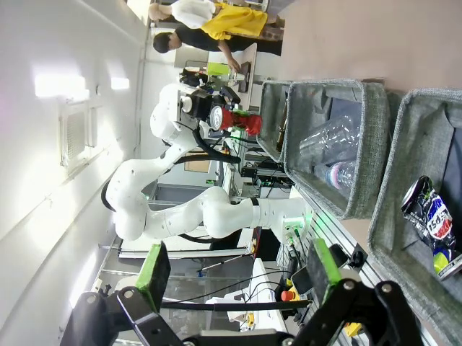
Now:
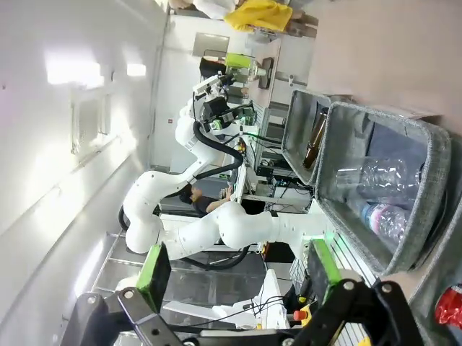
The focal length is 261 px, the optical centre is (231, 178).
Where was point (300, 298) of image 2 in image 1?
[287, 282]
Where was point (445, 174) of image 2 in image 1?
[385, 118]
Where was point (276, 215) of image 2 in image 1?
[257, 203]
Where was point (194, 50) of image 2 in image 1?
[176, 62]
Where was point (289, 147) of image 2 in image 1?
[264, 135]
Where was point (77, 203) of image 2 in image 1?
[68, 215]
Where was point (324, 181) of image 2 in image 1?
[291, 154]
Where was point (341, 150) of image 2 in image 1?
[305, 125]
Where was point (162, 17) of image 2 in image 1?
[143, 31]
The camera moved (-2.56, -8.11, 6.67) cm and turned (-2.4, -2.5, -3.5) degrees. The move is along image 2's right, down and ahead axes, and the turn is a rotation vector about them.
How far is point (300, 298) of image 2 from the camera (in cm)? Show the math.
In image 1: (287, 282)
Lens distortion: too large to triangulate
Depth by eye ≈ 95.8 cm
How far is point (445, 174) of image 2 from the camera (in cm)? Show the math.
In image 1: (385, 118)
Lens distortion: too large to triangulate
Depth by eye ≈ 24.9 cm
